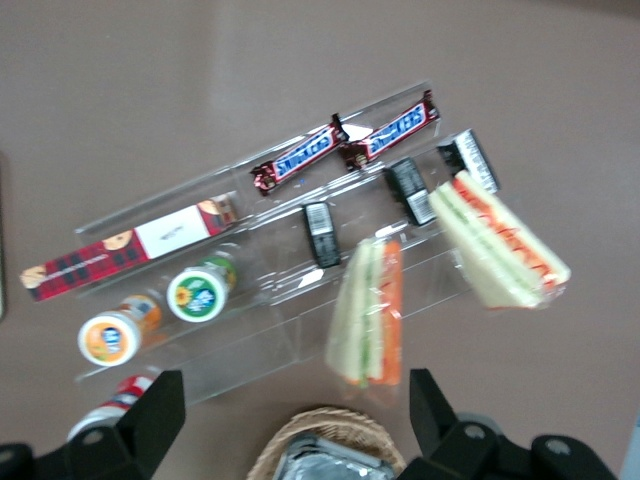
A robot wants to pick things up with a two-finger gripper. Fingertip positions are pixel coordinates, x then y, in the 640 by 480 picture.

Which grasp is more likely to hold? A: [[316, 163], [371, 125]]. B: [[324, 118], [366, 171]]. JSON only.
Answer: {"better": "B", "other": "too_narrow"}

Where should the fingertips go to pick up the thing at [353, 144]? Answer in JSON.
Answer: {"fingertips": [[335, 111], [352, 177]]}

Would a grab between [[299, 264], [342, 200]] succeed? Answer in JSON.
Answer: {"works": true}

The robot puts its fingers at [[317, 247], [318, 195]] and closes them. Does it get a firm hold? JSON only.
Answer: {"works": false, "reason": "finger_hits_object"}

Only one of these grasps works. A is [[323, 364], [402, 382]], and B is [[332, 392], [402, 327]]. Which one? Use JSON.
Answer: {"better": "A", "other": "slips"}

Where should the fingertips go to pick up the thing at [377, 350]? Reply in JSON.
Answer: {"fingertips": [[319, 353], [413, 366]]}

